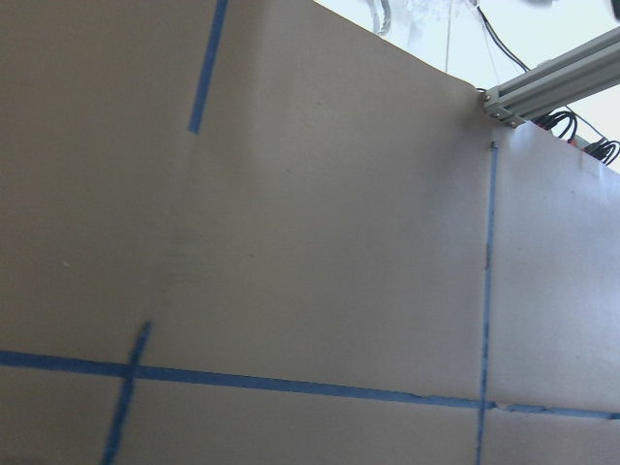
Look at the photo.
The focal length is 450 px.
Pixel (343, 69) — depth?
around 49.9 centimeters
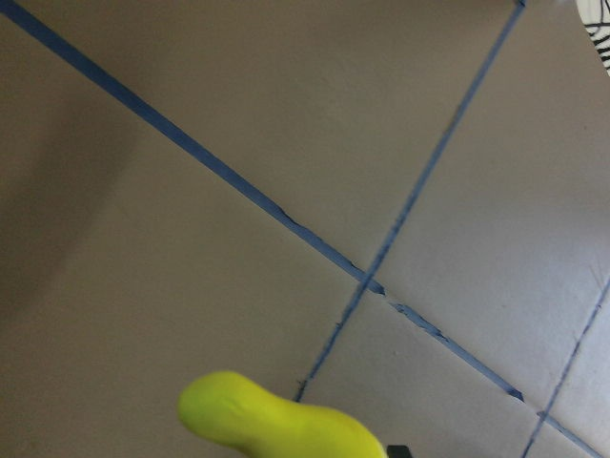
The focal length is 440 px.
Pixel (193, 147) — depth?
around 31.9 centimeters
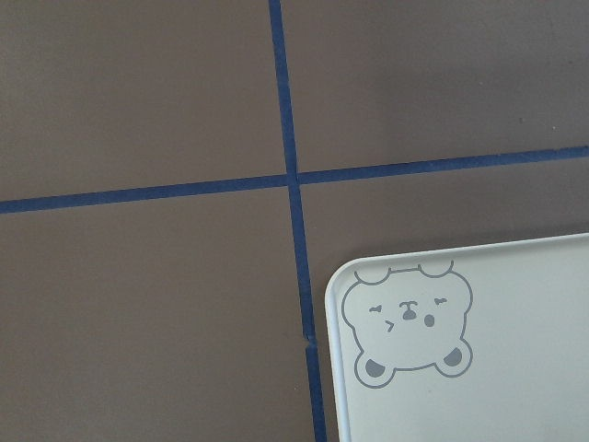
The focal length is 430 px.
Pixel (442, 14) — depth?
around 37.2 centimeters
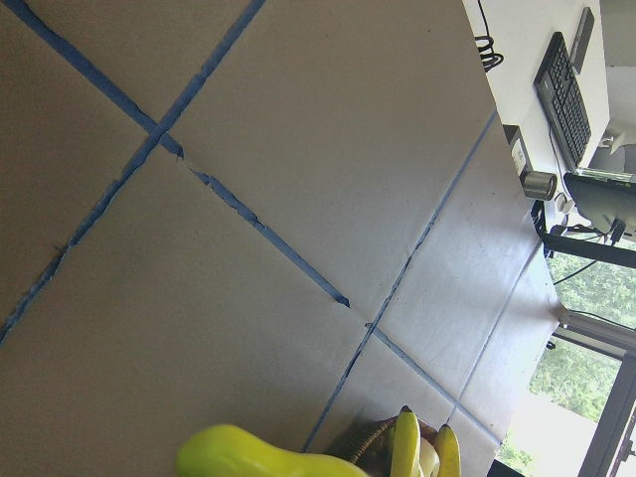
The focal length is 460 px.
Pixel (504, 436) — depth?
around 118.9 centimeters
